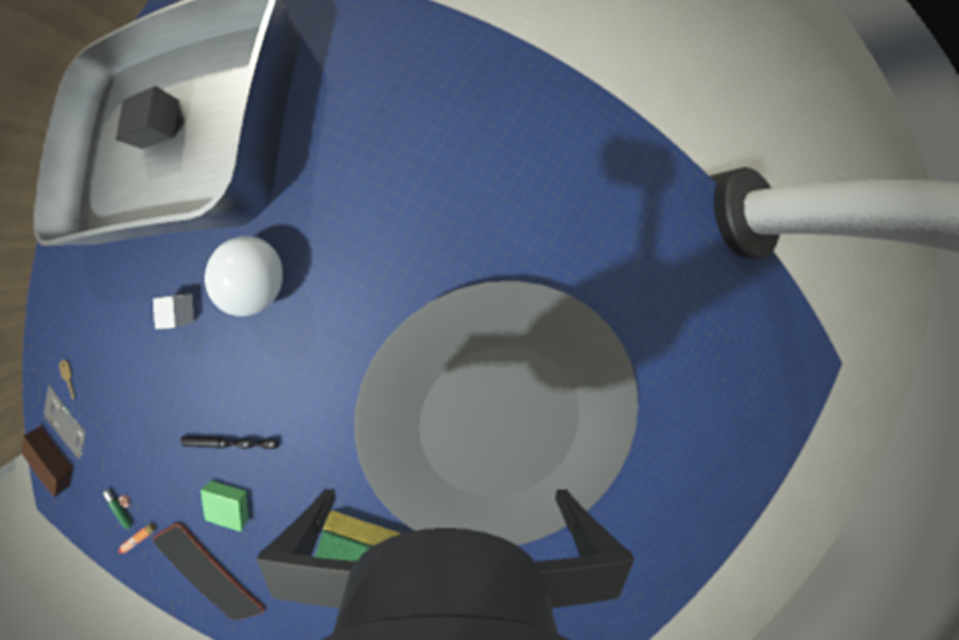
Query: What's the tool-frame vertical offset between the gripper's line and the cube at (x=148, y=117) in centimetres? A rough figure will do.
Result: 25 up
Query: Looking at the image, how far left or right of the fingertips is the drill bit in centimetres? A rough figure will do.
Result: 19 to the left
Query: I'm trying to aim at the block at (x=173, y=311) — tell me the sideways and up/down shift. Use centimetres. A rough figure will do.
Result: 21 to the left and 8 up
Query: which direction should the robot hand go, and how much, to face the ball straight on
Use centimetres. A rough figure will do.
Result: 13 to the left and 10 up
Query: How far to go forward till I'm level with the drill bit in centimetres? A rough figure will do. Number only.
Result: 11
Query: Say whether the plate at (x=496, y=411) is left of the gripper. (yes/no)
Result: No.
